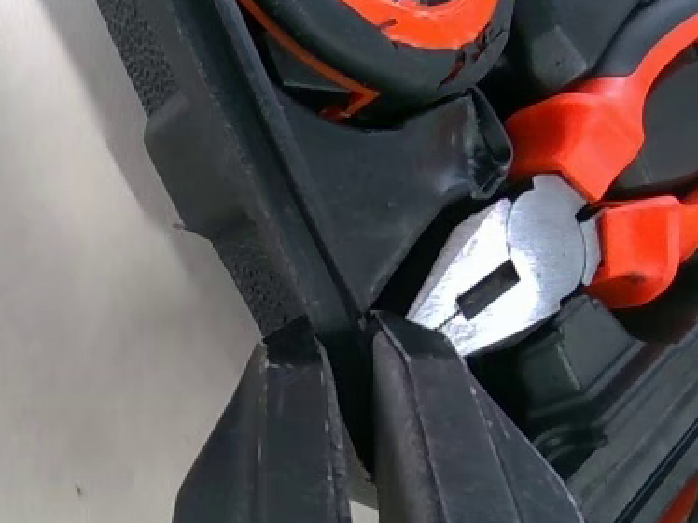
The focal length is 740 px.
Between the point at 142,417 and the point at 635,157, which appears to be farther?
the point at 635,157

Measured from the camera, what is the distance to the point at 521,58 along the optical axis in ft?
0.428

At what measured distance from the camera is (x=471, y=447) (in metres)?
0.070

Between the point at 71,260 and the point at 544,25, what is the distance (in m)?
0.086

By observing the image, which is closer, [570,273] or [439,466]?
[439,466]

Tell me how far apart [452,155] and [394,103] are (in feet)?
0.048

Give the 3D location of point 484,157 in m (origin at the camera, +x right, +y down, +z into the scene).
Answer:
(0.021, -0.016, 0.120)

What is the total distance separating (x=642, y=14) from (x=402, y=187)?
6.4 cm

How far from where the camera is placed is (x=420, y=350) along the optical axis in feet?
0.282

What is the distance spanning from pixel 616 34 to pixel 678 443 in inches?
2.89

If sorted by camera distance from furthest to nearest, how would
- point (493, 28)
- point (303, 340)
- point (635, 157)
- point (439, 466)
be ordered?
point (635, 157) > point (493, 28) > point (303, 340) > point (439, 466)

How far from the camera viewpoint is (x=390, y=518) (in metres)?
0.075

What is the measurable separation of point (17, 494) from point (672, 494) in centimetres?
10.9

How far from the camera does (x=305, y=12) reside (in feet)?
0.304

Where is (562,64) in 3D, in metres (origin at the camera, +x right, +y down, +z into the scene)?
(0.036, -0.033, 0.131)

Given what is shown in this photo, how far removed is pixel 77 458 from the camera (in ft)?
0.349

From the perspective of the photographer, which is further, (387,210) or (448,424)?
(387,210)

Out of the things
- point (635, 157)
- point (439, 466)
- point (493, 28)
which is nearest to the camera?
point (439, 466)

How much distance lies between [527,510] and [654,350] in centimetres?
7.9

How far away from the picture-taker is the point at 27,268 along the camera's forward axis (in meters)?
0.105

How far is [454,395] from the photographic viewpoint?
0.077 metres

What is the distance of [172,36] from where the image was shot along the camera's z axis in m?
0.087

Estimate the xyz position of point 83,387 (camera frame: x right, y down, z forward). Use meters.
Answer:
(-0.040, 0.019, 0.108)
